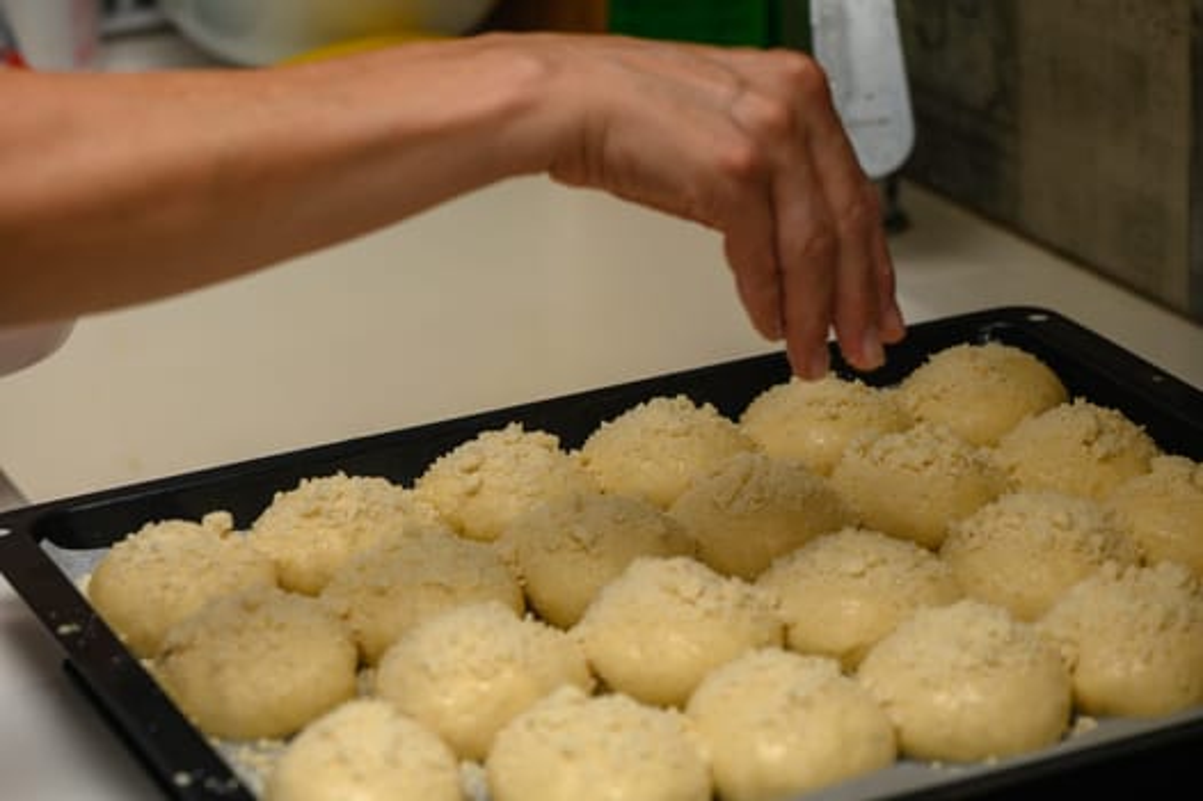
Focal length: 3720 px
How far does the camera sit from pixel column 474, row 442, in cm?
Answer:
Somewhere near 132.1cm.
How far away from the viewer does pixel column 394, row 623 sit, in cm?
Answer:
Estimated at 121.1cm.
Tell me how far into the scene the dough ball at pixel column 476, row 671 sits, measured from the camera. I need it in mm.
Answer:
Roughly 1161mm.
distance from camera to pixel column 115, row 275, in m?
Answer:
Roughly 1.065m from the viewpoint.
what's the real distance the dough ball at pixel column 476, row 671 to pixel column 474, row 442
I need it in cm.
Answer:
~17.5cm
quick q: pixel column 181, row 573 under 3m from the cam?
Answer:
Yes
